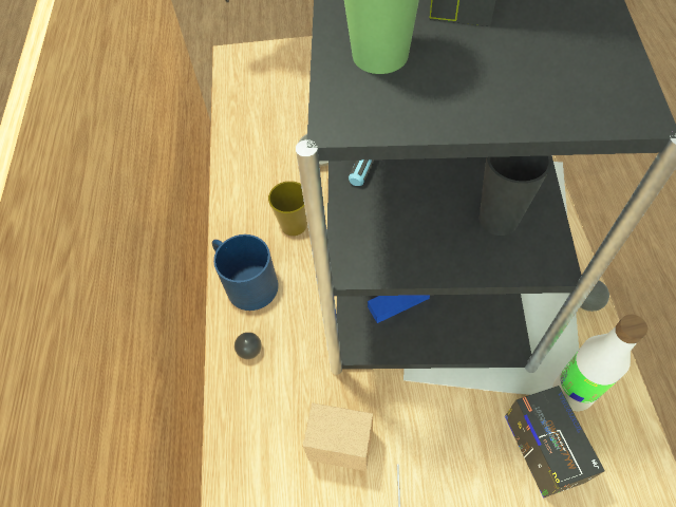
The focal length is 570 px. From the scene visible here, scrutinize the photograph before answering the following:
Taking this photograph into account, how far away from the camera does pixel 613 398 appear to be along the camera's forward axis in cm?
85.1

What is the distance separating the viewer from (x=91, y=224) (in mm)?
686

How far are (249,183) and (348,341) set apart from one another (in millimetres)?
387

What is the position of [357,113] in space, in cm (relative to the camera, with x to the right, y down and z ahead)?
(1.6, -11.8, 48.5)

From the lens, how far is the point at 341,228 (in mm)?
718

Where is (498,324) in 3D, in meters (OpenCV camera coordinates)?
(0.251, 0.112, 0.901)

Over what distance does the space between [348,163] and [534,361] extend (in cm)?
39.7

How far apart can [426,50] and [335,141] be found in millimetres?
135

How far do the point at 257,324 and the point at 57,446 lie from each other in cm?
42.0

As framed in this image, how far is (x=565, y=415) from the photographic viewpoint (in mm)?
763

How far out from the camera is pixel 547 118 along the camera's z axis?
0.471m

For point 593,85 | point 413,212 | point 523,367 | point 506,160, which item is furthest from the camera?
point 523,367

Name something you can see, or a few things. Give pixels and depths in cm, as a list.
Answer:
- block (393,305): 90.3 cm
- bottle (600,362): 71.6 cm
- cup (286,202): 102.5 cm
- ball (247,345): 87.9 cm

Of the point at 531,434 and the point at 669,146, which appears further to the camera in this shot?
the point at 531,434

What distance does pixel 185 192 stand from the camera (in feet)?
3.831

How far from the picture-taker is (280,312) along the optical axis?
952 millimetres

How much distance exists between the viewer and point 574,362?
771 millimetres

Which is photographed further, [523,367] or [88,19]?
[523,367]
